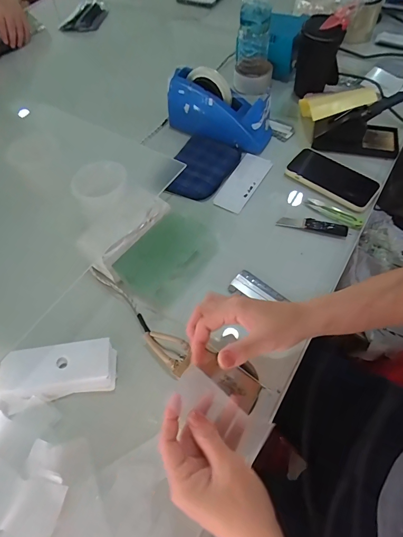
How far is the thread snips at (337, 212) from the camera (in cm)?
55.8
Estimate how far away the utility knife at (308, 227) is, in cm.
55.2
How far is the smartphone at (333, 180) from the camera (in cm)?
58.7
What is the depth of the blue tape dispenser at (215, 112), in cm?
63.8
